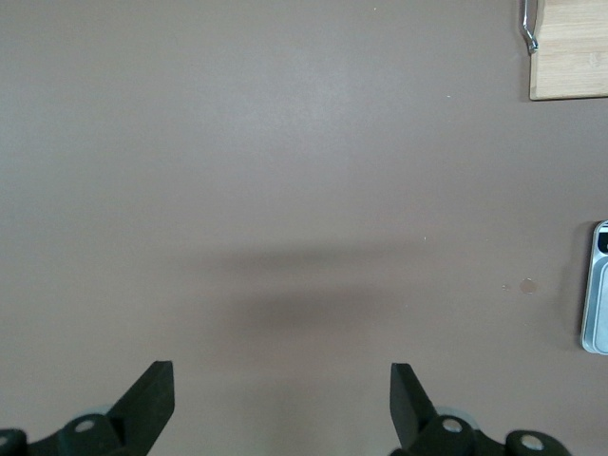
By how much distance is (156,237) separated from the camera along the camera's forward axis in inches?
21.22

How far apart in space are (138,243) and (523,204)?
56.6 centimetres

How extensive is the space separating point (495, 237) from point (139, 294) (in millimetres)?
538

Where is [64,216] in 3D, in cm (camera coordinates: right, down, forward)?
(-35.5, -2.4, 53.3)

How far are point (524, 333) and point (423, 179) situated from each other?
0.957ft

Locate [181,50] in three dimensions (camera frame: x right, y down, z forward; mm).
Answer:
(-169, -245, 494)

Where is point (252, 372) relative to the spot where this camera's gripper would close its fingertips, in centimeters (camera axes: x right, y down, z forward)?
(-7.6, 15.8, 41.2)

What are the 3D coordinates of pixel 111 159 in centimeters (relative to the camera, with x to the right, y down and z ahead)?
(-27.7, -10.4, 51.9)

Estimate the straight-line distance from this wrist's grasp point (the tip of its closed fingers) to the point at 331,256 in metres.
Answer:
0.383

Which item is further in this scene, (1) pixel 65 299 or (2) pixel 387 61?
(1) pixel 65 299

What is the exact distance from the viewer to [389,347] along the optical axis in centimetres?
56.8

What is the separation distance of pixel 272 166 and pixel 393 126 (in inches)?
7.04

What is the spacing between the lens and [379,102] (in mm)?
506

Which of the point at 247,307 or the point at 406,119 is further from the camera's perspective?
the point at 247,307

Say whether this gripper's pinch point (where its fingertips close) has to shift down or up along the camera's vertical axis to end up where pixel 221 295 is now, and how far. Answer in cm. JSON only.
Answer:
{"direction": "down", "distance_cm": 3.4}

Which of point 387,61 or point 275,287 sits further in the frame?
point 275,287

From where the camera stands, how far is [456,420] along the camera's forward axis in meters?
0.108

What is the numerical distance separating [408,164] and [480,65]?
16.3cm

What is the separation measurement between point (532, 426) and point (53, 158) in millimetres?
841

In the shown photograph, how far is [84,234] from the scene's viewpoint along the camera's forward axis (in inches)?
21.16

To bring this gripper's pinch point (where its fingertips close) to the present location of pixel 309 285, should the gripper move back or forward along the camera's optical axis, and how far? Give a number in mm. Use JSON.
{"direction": "forward", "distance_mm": 387}

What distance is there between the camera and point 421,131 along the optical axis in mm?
513

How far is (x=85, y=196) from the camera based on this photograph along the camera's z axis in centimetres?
52.8

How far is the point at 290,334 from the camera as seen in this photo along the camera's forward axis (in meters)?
0.565

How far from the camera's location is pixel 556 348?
568 millimetres
